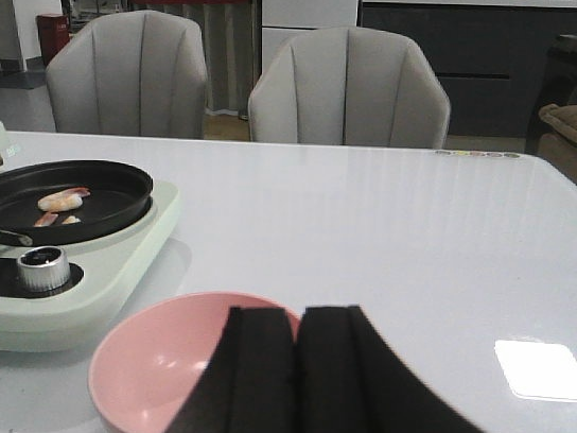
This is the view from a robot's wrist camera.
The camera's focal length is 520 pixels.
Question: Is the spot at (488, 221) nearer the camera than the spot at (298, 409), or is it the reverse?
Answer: The spot at (298, 409)

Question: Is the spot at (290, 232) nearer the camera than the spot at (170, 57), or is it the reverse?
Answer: The spot at (290, 232)

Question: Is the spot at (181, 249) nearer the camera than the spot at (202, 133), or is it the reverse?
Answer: The spot at (181, 249)

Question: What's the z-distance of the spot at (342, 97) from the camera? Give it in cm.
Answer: 134.5cm

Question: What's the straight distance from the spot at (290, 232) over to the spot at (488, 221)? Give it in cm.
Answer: 24.9cm

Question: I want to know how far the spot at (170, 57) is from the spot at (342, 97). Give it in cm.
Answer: 55.5cm

